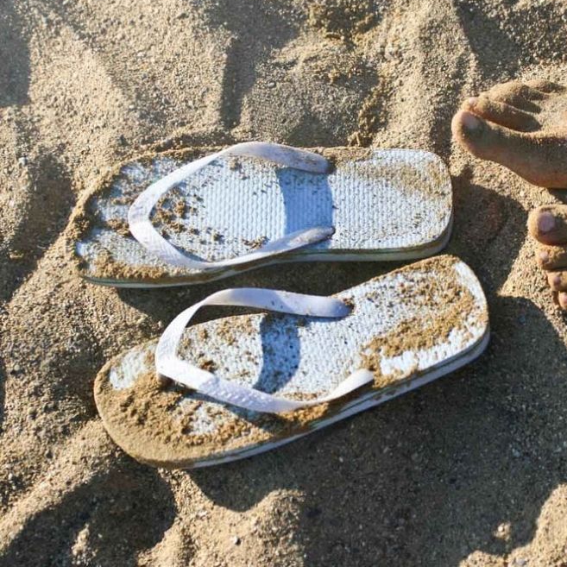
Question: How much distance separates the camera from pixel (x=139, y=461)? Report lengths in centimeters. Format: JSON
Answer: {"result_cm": 79.7}

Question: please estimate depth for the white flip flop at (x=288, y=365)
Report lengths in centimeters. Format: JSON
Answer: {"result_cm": 82.1}

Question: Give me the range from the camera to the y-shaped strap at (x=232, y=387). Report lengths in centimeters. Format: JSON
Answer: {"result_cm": 79.6}

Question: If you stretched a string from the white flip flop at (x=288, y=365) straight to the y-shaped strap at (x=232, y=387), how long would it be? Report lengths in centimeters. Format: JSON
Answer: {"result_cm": 4.3}

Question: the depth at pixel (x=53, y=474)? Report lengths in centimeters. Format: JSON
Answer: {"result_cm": 80.7}

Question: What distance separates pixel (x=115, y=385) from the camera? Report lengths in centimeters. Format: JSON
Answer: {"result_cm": 81.8}

